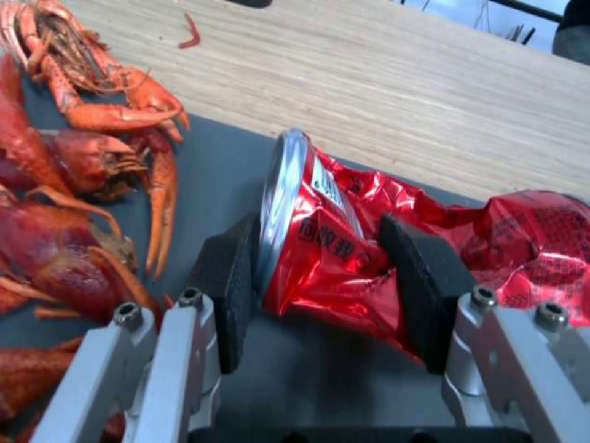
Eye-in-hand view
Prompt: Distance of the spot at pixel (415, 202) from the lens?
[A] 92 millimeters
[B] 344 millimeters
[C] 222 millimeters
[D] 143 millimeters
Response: [D] 143 millimeters

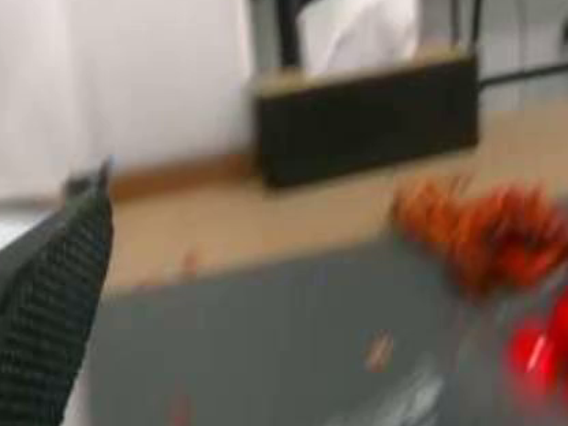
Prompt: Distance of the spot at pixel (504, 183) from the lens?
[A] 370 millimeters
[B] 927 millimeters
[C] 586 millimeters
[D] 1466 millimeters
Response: [C] 586 millimeters

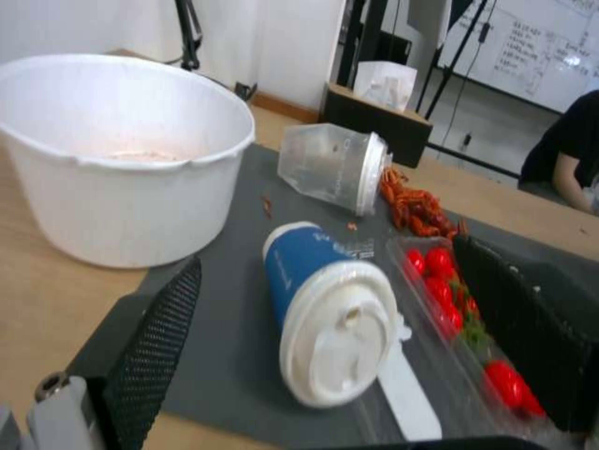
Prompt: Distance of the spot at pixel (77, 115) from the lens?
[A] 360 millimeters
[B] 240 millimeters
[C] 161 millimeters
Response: [A] 360 millimeters

